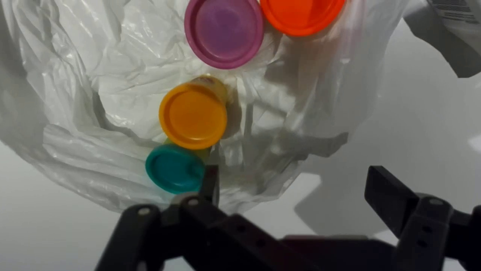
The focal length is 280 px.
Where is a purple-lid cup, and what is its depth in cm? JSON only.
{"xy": [224, 31], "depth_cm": 17.6}
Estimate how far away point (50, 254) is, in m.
0.383
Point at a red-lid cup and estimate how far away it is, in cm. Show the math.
Location: (303, 14)
Endpoints: (266, 18), (336, 18)
Span in the image = 336 - 266 = 70 px
Physical span ~ 4.1 cm
Distance from the camera = focal length * physical span / span in the image = 280 * 4.1 / 70 = 16.4 cm
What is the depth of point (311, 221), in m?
0.310
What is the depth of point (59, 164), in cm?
22.6
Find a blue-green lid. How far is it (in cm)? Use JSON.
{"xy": [171, 169], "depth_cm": 22.4}
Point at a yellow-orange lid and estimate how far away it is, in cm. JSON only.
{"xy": [194, 116], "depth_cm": 20.6}
